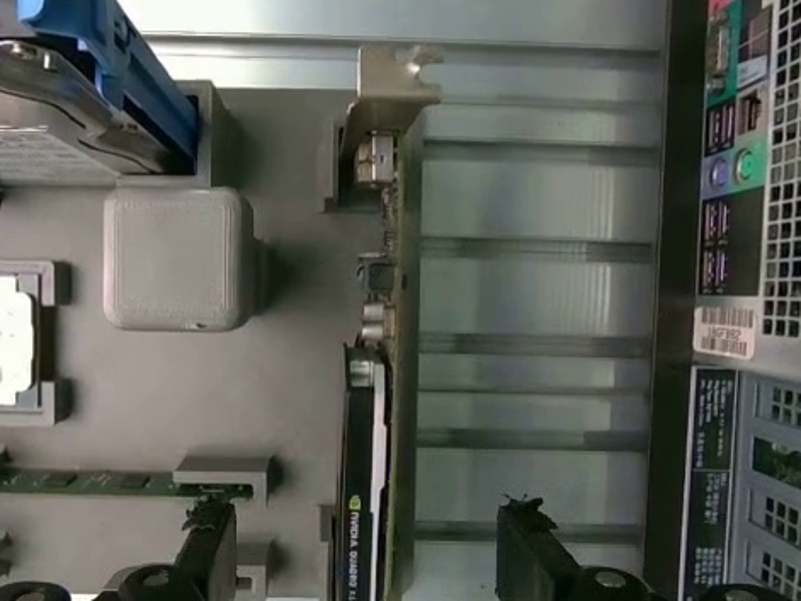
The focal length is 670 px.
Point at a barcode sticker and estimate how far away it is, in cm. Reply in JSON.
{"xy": [723, 326], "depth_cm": 24.1}
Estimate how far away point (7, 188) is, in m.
0.269
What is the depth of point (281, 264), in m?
0.271
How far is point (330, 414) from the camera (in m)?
0.274
